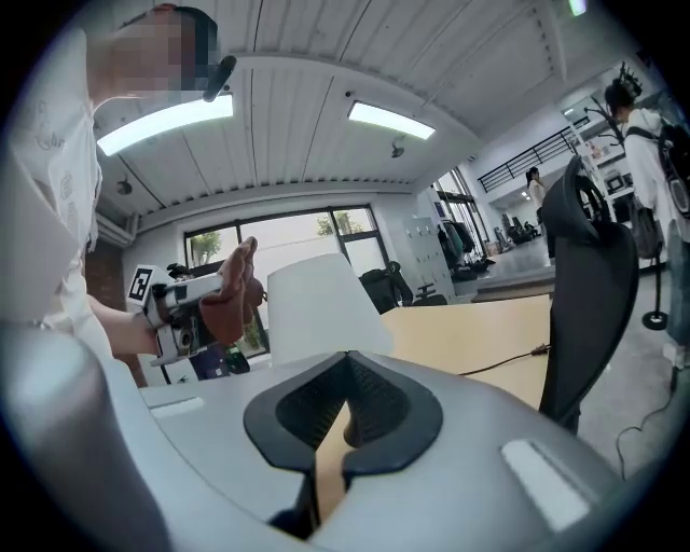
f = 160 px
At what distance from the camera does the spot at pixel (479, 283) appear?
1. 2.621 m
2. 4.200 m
1
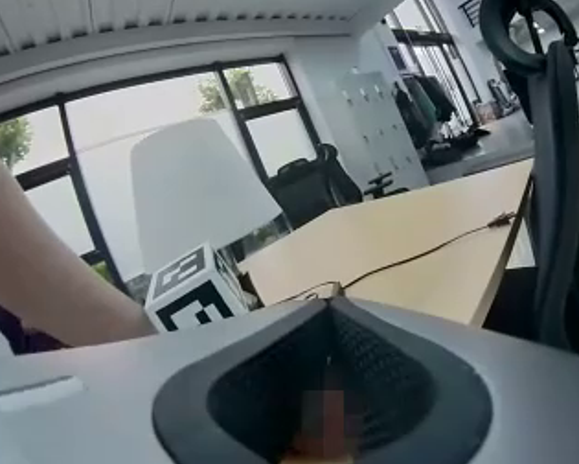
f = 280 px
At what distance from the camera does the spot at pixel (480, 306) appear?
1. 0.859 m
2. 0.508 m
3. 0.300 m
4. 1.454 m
3
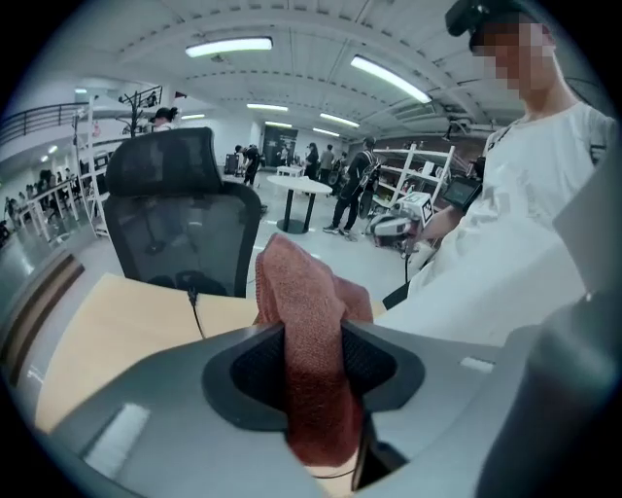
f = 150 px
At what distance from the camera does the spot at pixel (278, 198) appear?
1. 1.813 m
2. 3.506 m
2
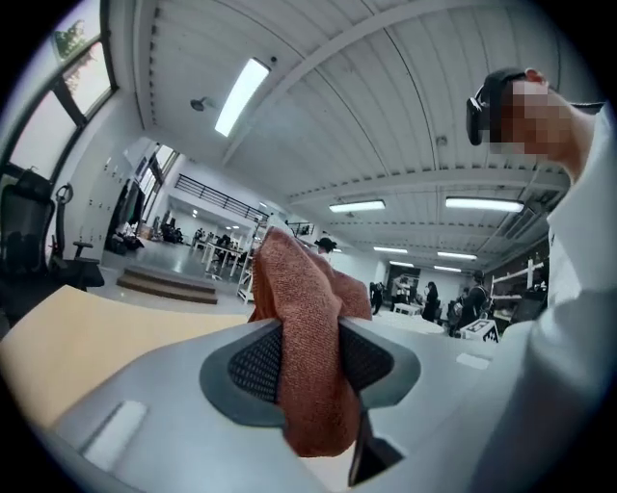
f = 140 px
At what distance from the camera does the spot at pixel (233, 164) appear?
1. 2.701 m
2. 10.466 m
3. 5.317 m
1
